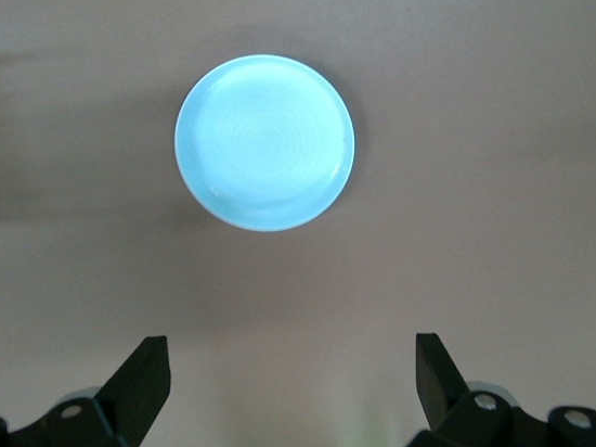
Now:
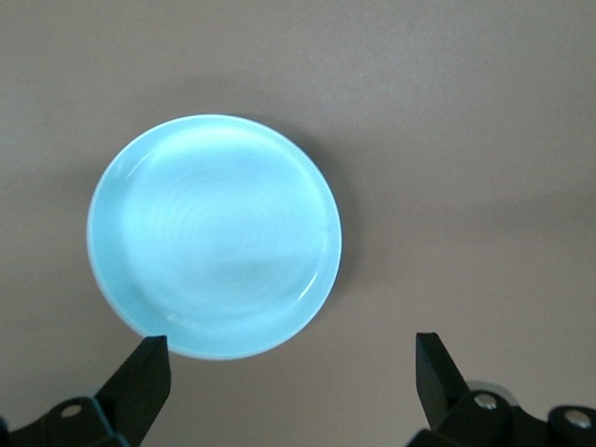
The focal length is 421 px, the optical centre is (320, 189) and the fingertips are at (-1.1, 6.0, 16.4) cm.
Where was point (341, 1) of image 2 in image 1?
out of view
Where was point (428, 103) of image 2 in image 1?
[420, 48]
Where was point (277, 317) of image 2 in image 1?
[304, 204]
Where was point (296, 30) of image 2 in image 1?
out of view
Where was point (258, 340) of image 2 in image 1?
[290, 218]
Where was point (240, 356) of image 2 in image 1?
[277, 227]
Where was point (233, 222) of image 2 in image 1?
[276, 135]
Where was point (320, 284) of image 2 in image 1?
[337, 181]
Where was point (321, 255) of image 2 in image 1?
[339, 159]
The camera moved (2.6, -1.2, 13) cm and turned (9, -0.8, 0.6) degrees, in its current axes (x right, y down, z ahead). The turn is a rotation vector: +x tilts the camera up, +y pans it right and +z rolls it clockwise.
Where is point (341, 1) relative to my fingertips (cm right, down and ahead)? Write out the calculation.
Same point in image 1: out of view, so can't triangulate
Depth ≈ 29.5 cm
Right of the camera = (x - centre x) * depth / focal length = (341 - 320) * 29.5 / 421 = 1.5 cm
Down from the camera = (y - centre y) * depth / focal length = (1 - 189) * 29.5 / 421 = -13.2 cm
From the fingertips = (right, down, depth) - fingertips = (1.5, -13.2, 29.5) - (-1.1, 6.0, 16.4) = (2.6, -19.2, 13.1) cm
Between the fingers? no
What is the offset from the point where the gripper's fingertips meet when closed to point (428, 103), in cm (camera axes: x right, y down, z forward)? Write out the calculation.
Same point in image 1: (420, 48)
Lens distortion: small
Without the rotation = (420, 48) rotated by (-9, 0.8, -0.6) degrees = (421, 117)
Shift in y = 117 - 103 = 14 px
Pixels from centre = 117 - 189 = -72 px
Depth = (focal length * move down - pixels from centre * move ahead) / shift = (421 * (-1.2) - (-72) * 13) / 14 = (-505.2 - (-936)) / 14 = 430.8 / 14 = 30.8 cm
Right of the camera = (x - centre x) * depth / focal length = (428 - 320) * 30.8 / 421 = 7.9 cm
Down from the camera = (y - centre y) * depth / focal length = (103 - 189) * 30.8 / 421 = -6.3 cm
From the fingertips = (right, down, depth) - fingertips = (7.9, -6.3, 30.8) - (-1.1, 6.0, 16.4) = (9.0, -12.3, 14.4) cm
Between the fingers? no
